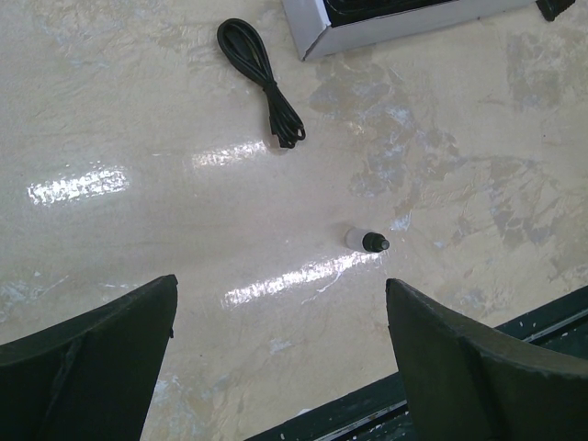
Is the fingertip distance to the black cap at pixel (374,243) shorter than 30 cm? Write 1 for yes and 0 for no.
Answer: 1
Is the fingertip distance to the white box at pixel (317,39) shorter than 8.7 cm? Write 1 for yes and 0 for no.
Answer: 0
